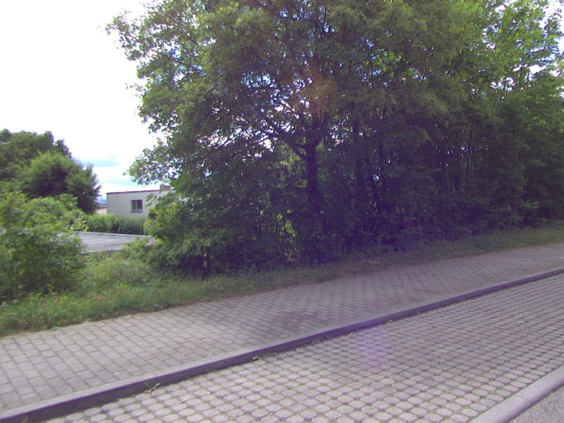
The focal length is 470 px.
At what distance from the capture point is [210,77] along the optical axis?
24.5 feet

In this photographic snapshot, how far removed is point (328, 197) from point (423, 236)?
318 cm

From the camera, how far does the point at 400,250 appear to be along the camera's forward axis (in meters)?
10.4

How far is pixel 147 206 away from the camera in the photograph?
8.50m

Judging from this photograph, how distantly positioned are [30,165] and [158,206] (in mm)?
37404

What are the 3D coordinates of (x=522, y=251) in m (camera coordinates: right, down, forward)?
(5.22, 0.83, 10.07)

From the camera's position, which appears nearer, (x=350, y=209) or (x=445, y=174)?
(x=350, y=209)

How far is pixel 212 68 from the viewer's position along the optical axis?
20.4 ft

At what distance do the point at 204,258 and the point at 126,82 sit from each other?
3.29 m

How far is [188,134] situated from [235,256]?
2293 mm

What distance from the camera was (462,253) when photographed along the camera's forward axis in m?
9.72

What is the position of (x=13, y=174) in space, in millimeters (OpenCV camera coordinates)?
(-25173, -3431, 45363)

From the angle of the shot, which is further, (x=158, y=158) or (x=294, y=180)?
(x=294, y=180)

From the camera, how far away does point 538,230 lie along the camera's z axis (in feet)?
43.4

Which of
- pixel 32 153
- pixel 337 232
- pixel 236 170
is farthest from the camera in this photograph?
pixel 32 153

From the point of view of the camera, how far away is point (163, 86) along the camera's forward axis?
7668 mm

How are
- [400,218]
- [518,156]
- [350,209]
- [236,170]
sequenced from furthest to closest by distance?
[518,156] > [400,218] > [350,209] > [236,170]

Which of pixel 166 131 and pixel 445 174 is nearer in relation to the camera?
pixel 166 131

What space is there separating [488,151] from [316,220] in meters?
6.65

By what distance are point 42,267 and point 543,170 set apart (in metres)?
14.6

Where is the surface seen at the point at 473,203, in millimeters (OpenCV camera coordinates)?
(5208, -218, 12598)

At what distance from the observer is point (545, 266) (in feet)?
26.4

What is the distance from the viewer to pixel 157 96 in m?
7.32
